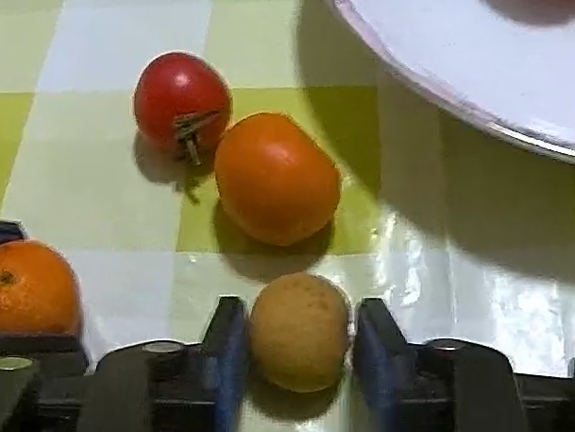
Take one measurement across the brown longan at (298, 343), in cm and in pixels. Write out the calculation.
True size ≈ 2.6 cm
Edges: (297, 394), (301, 271)
Apparent size = √((301 − 297)² + (394 − 271)²) = 123 px
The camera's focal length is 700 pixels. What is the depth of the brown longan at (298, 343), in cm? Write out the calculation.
Distance = focal length × true size / apparent size = 700 × 2.6 / 123 = 14.8 cm
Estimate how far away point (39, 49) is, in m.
0.228
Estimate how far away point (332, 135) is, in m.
0.202
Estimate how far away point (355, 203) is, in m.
0.188
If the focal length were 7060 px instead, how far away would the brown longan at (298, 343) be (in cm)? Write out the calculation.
Distance = focal length × true size / apparent size = 7060 × 2.6 / 123 = 149.2 cm
